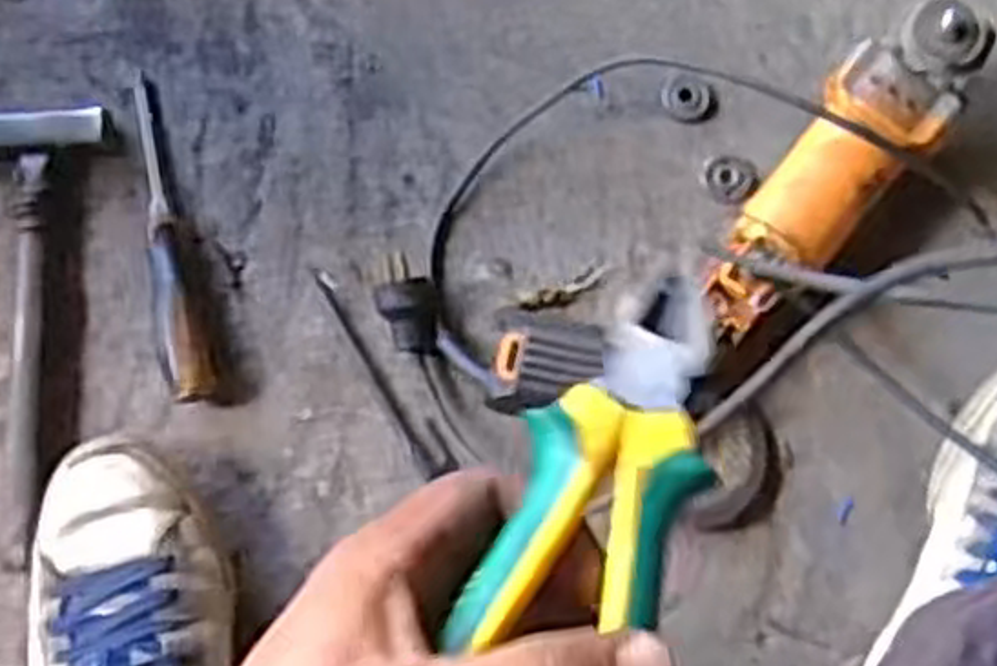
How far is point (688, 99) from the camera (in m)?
0.762
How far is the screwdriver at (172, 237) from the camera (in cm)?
73.1
